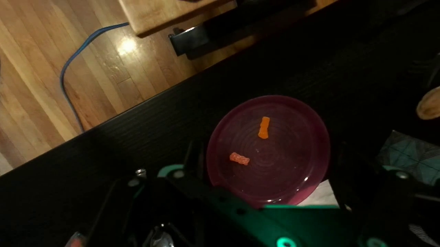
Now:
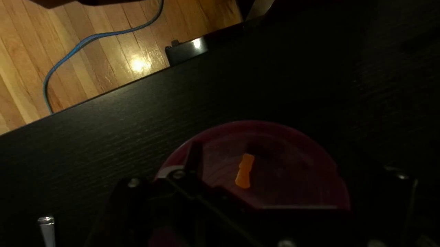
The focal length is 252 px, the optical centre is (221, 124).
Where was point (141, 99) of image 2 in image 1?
[195, 87]
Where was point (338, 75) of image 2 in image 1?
[319, 61]
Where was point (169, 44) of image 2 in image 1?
[172, 32]
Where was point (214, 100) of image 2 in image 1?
[241, 84]
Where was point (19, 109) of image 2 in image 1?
[40, 104]
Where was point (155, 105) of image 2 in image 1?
[204, 90]
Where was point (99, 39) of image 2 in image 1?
[106, 33]
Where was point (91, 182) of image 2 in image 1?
[167, 144]
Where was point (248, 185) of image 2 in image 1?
[267, 136]
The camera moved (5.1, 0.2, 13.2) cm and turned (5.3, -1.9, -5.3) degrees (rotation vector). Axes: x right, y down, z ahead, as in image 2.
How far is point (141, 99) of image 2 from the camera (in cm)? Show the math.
Same point in image 1: (195, 87)
Lens distortion: small
With the camera's turn undone = (195, 87) rotated by (-5.3, 1.9, 5.3) degrees = (206, 109)
Shift in x = 206 - 141 = 65 px
Pixels from centre = 206 - 221 = -15 px
Depth = (focal length * move right - pixels from centre * move ahead) / shift = (252 * 5.1 - (-15) * 13.2) / 65 = (1285.2 - (-198)) / 65 = 1483.2 / 65 = 22.8 cm
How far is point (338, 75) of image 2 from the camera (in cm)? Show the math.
Same point in image 1: (319, 61)
Lens distortion: small
With the camera's turn undone = (319, 61) rotated by (-5.3, 1.9, 5.3) degrees = (331, 94)
Shift in y = 94 - 75 = 19 px
Pixels from centre = 94 - 124 = -30 px
Depth = (focal length * move down - pixels from centre * move ahead) / shift = (252 * 0.2 - (-30) * 13.2) / 19 = (50.4 - (-396)) / 19 = 446.4 / 19 = 23.5 cm
